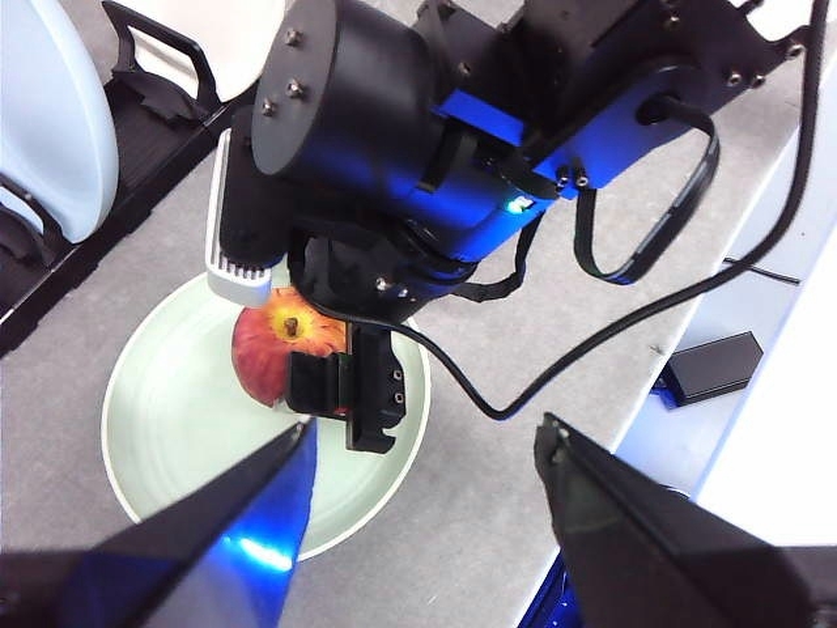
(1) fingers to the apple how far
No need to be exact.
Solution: about 8 inches
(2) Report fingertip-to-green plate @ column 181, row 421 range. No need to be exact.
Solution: about 12 inches
